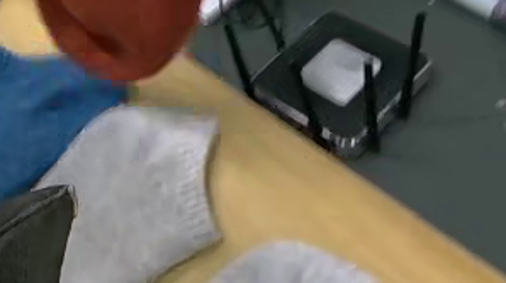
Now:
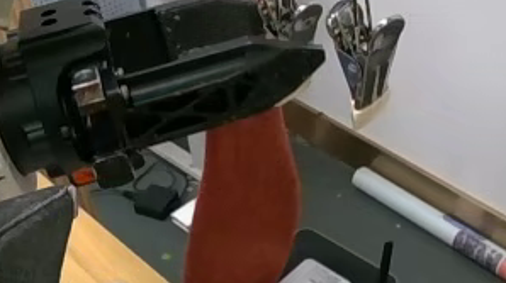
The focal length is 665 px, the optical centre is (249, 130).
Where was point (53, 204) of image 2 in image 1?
on the gripper
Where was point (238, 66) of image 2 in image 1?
out of view
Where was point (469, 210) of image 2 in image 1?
out of view
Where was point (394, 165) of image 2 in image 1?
out of view
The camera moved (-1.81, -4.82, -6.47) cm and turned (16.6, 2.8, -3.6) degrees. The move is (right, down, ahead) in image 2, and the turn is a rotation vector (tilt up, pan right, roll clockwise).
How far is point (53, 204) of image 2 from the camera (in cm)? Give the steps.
Match in image 1: it moves with the camera, so can't triangulate
Depth ≈ 9.6 cm
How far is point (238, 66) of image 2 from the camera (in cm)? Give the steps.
Match in image 1: out of view, so can't triangulate
Depth ≈ 22.1 cm
